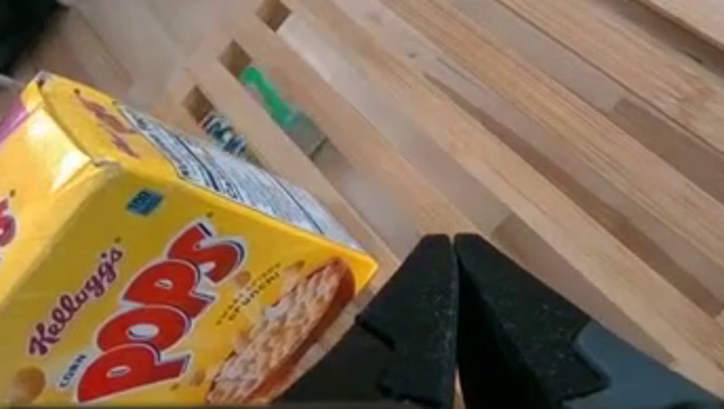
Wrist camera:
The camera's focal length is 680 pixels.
Prompt: what's the real distance the point at (43, 327) to the point at (287, 144)
Response: Roughly 13.6 cm

Prompt: For this photo, is the point at (234, 323) or the point at (43, 327) closer to the camera?
Response: The point at (43, 327)

Prompt: what is distance of the point at (232, 298) to the camera
Response: Roughly 20.5 cm

Prompt: How far is the point at (219, 163) from the point at (234, 323)?
Response: Roughly 5.0 cm

Prompt: Can you tell how far the point at (297, 334) is from the camera?
Response: Roughly 24.3 cm

Prompt: Has the point at (219, 163) got more than 48 cm of space between it and the camera? Return a boolean.
Response: False

